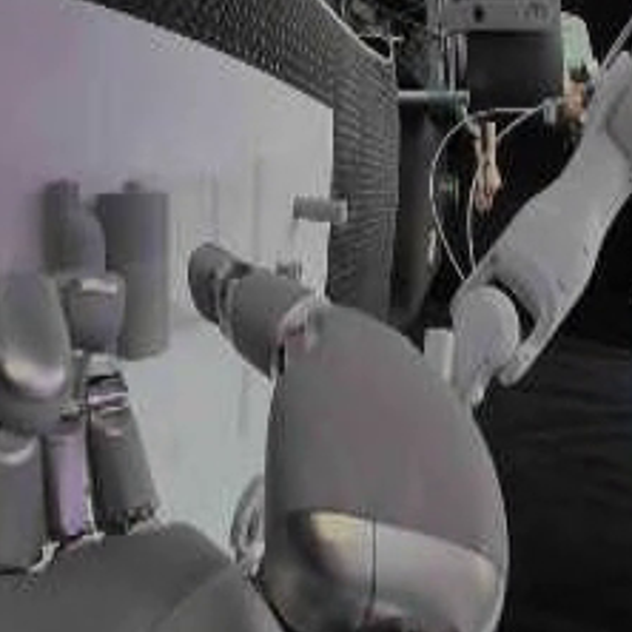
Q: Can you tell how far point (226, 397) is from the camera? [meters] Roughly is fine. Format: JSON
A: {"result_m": 0.27}
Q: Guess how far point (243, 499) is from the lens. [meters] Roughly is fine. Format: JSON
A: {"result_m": 0.33}
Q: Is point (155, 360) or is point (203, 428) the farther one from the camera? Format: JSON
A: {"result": "point (203, 428)"}
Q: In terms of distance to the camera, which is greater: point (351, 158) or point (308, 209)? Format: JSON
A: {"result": "point (351, 158)"}
